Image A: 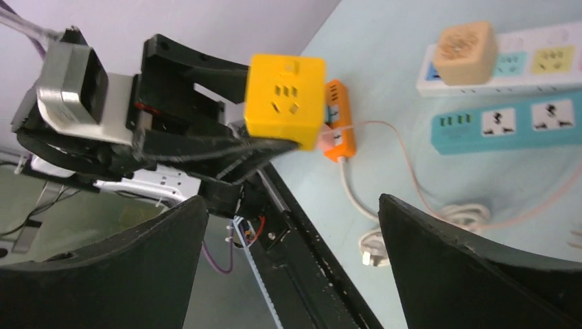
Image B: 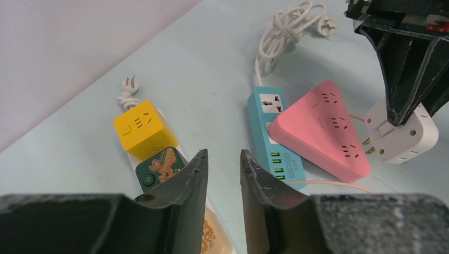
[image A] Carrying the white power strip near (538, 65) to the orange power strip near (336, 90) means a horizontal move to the left in the frame.
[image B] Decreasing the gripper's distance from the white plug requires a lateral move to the right.
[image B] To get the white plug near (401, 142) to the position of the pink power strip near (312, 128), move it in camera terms 0.051 m to the left, 0.013 m up and 0.089 m forward.
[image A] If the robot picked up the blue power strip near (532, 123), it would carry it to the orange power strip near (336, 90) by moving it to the left in the frame.
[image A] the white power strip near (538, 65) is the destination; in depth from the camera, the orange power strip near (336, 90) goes closer
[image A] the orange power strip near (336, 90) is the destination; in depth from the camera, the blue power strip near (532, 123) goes farther
